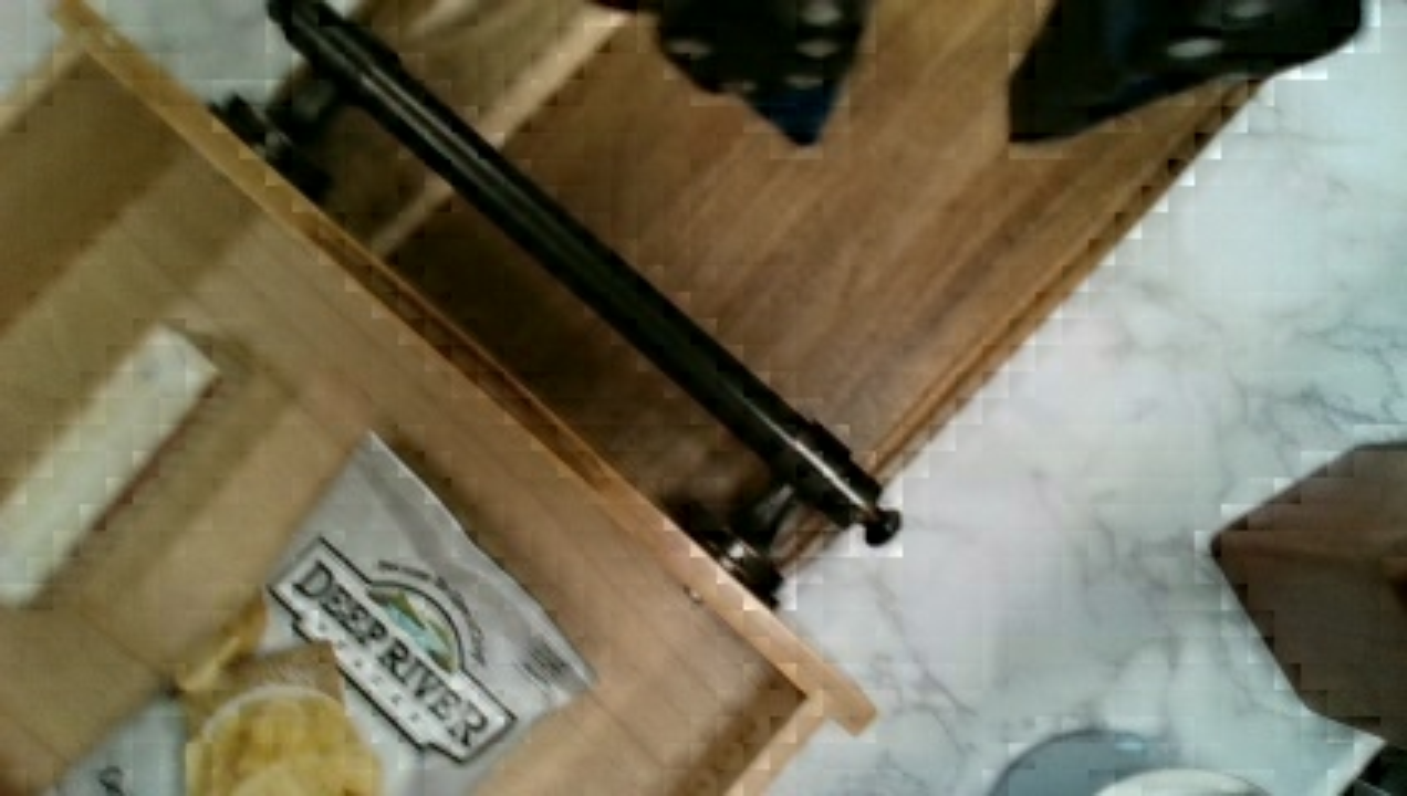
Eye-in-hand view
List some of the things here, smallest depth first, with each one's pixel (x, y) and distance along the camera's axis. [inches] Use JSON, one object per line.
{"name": "brown wooden block", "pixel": [1319, 572], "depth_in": 14.2}
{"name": "white rectangular block", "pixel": [44, 515], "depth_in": 14.6}
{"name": "Deep River chip bag", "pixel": [446, 661], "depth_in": 14.8}
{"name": "wooden drawer", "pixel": [121, 190], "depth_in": 16.1}
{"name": "wooden drawer", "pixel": [874, 276], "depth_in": 17.2}

